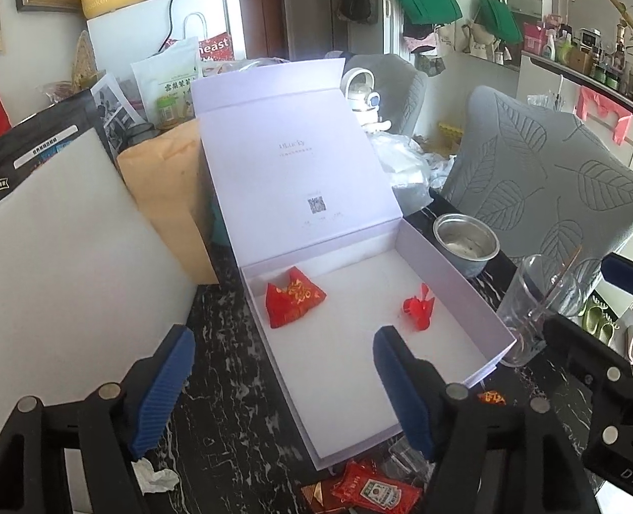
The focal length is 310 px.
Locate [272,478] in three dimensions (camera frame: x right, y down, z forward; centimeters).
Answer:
(-3.4, 20.3, 22.7)

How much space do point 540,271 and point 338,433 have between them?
10.57 inches

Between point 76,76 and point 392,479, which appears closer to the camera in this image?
point 392,479

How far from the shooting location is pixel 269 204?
0.361 meters

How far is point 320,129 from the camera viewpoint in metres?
0.402

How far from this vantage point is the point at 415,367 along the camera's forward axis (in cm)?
8.7

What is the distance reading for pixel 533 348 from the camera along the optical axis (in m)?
0.255

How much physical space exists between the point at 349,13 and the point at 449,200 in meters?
1.971

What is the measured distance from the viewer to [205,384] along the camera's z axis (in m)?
0.295

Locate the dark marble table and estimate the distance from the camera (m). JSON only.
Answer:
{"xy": [235, 404], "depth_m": 0.281}

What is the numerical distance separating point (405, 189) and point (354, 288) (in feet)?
0.517

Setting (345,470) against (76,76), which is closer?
(345,470)

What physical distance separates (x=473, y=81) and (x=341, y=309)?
7.785 feet

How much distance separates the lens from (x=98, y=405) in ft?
0.192

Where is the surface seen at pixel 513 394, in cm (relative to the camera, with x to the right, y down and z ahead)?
(22.6, 15.5, 27.2)

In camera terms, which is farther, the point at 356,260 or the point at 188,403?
the point at 356,260

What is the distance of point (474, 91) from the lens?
516mm

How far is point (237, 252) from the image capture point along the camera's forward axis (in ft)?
1.122
